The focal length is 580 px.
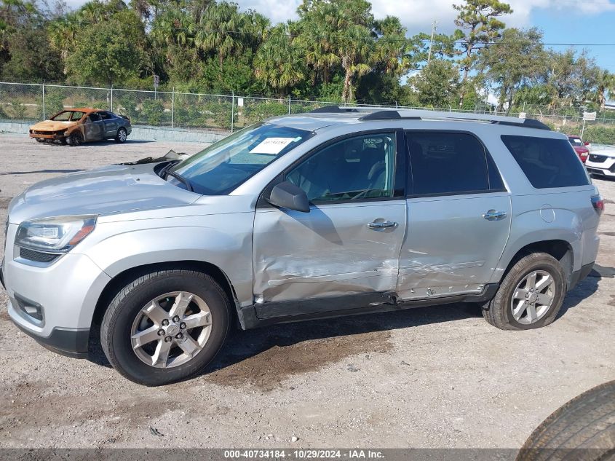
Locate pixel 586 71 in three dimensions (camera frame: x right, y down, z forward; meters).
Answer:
(25.68, -14.69, 53.09)

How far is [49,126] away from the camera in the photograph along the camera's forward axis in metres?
20.4

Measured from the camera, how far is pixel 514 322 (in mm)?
5180

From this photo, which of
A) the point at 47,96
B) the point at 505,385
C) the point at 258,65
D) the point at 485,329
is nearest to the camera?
the point at 505,385

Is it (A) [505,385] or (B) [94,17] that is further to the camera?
(B) [94,17]

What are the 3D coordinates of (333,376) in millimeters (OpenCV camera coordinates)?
(190, 1062, 4184)

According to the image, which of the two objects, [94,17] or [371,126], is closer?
[371,126]

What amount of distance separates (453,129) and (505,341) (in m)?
1.88

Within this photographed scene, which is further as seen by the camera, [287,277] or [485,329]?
[485,329]

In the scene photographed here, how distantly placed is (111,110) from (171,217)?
25.1 m

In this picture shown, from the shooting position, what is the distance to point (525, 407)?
391cm

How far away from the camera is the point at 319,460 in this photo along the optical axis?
3.23m

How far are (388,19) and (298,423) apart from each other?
53174 millimetres

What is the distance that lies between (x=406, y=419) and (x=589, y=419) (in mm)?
1372

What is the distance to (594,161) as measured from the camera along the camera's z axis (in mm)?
18703

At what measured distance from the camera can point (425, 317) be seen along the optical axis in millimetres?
5496

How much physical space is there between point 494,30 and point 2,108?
50755 mm

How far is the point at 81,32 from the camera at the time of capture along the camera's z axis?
139ft

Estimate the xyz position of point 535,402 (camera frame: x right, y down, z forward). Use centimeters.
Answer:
(157, 119, 398)

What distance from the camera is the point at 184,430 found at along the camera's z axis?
11.2 feet

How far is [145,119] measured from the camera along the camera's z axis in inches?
1089

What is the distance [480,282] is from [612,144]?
33526 mm

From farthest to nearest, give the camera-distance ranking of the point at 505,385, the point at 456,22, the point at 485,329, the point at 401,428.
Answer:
the point at 456,22 > the point at 485,329 > the point at 505,385 > the point at 401,428
